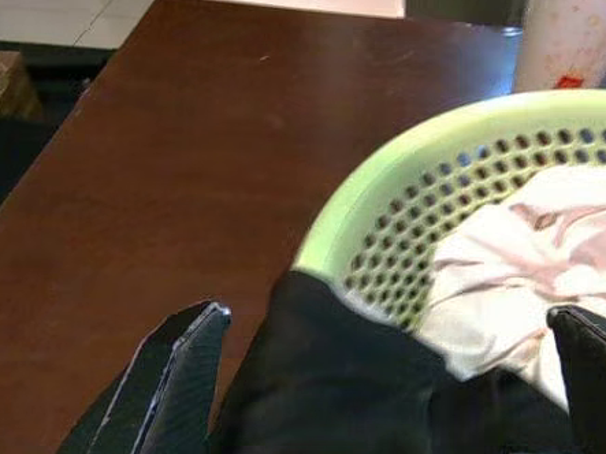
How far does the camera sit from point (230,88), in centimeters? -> 45.8 cm
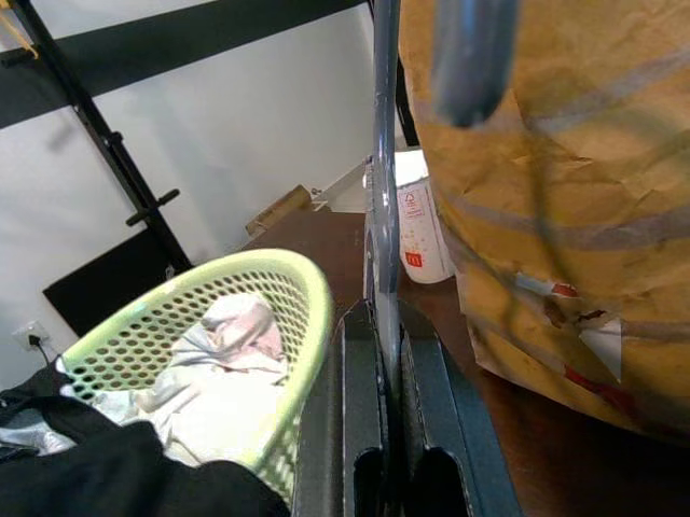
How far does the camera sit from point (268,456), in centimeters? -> 21.5 cm
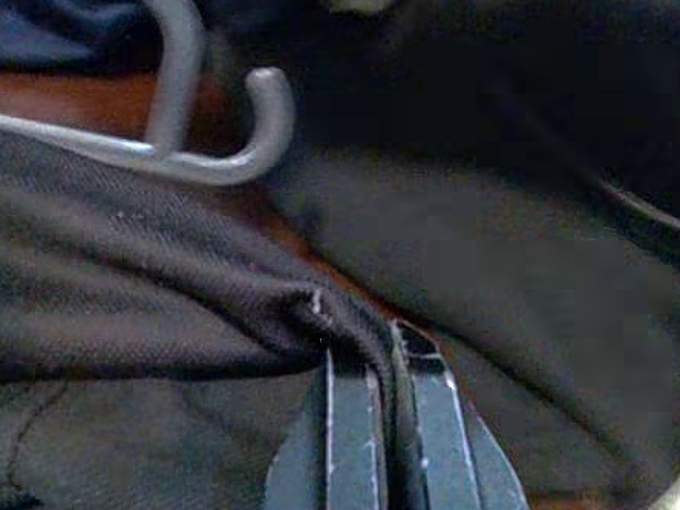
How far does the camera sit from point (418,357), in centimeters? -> 8.4 cm
